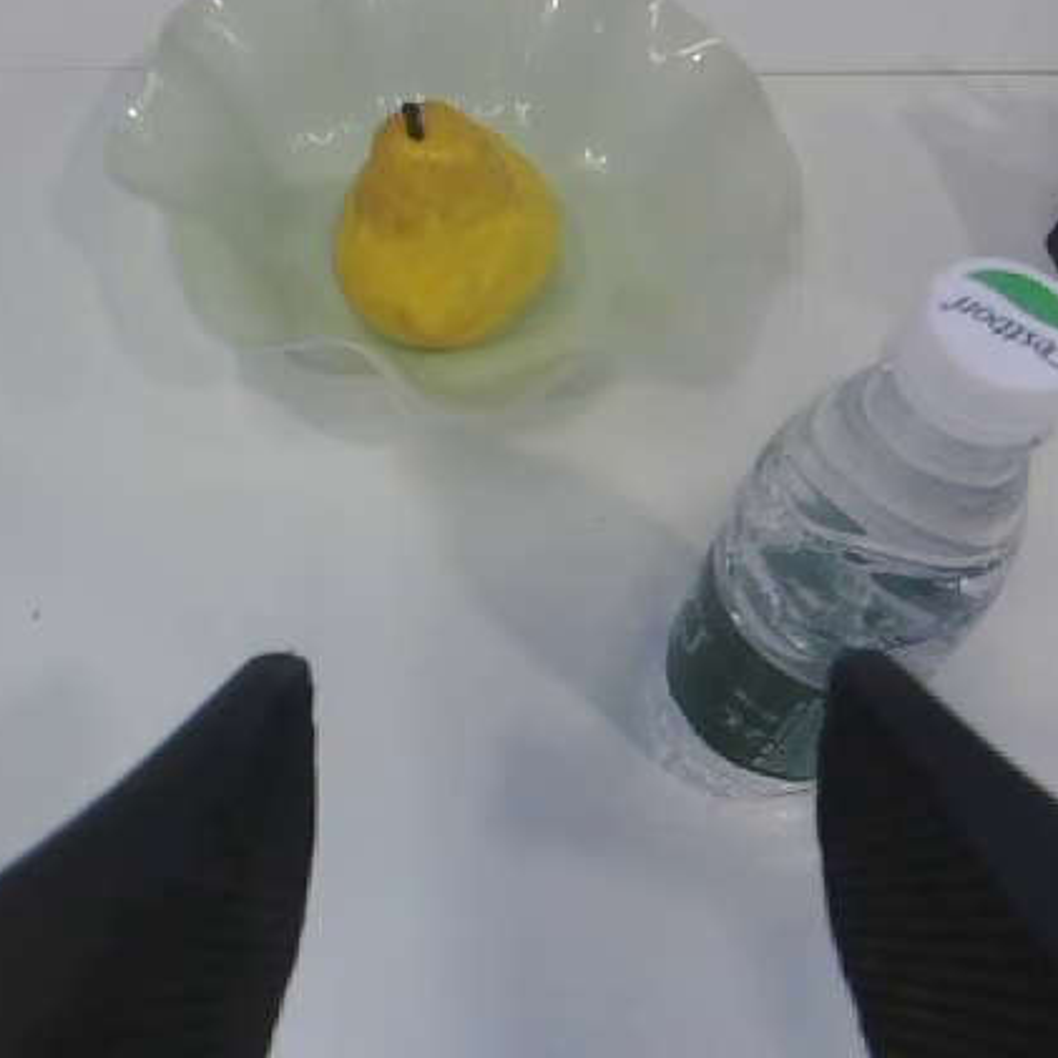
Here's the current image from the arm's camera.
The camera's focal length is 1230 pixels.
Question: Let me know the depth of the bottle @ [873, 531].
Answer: About 24.3 centimeters

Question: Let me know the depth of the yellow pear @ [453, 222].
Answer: About 36.5 centimeters

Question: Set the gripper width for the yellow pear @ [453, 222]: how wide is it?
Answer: About 6.8 centimeters

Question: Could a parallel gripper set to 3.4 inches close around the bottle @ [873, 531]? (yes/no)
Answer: Yes

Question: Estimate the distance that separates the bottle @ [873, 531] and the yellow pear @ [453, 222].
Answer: About 17.2 centimeters

